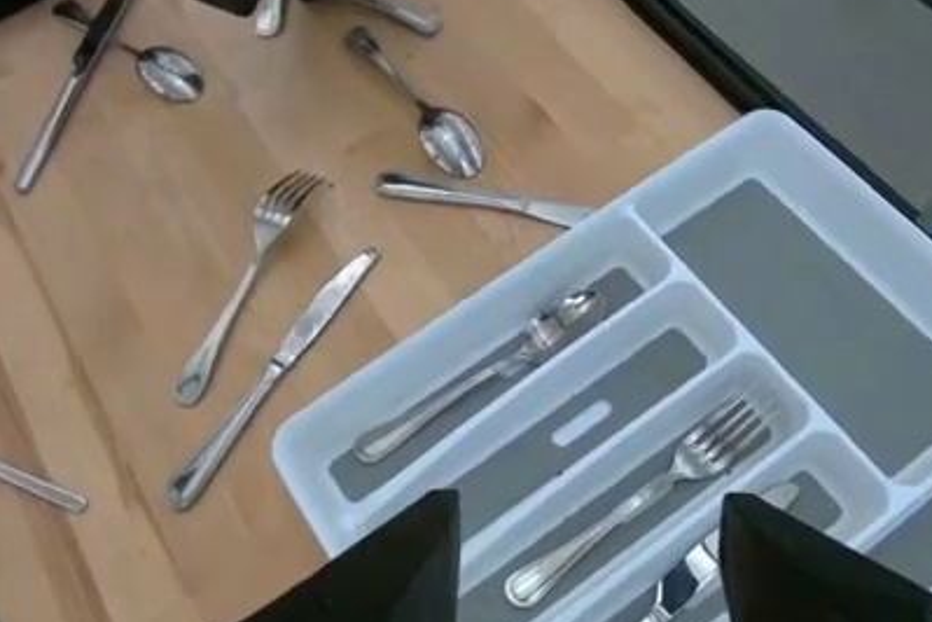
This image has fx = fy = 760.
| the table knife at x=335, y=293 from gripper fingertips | 17.3 in |
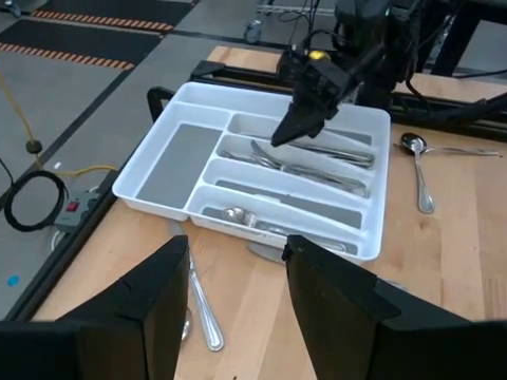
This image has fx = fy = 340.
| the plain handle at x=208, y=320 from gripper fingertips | 13.9 in |
